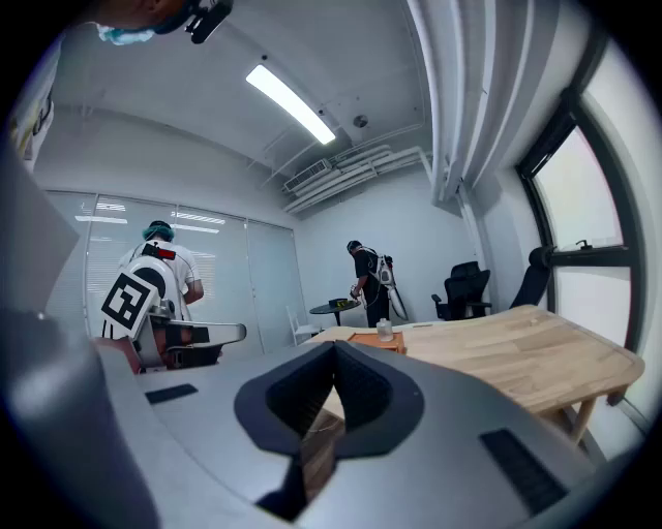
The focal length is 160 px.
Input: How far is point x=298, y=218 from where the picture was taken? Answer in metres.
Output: around 3.43 m
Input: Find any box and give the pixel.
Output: x=374, y=340
